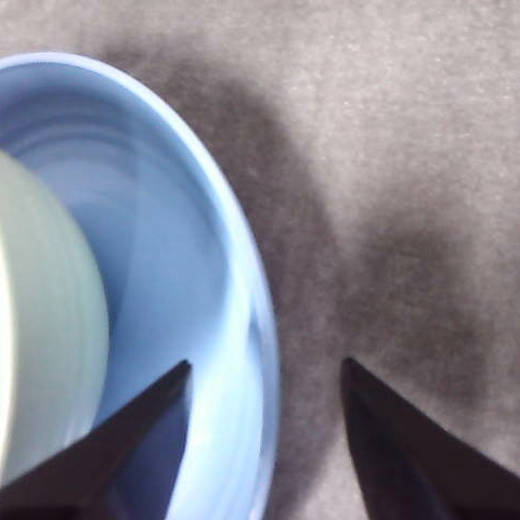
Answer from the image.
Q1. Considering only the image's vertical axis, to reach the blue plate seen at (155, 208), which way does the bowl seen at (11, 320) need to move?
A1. Up.

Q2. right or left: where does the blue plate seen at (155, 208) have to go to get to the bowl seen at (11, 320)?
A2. Left.

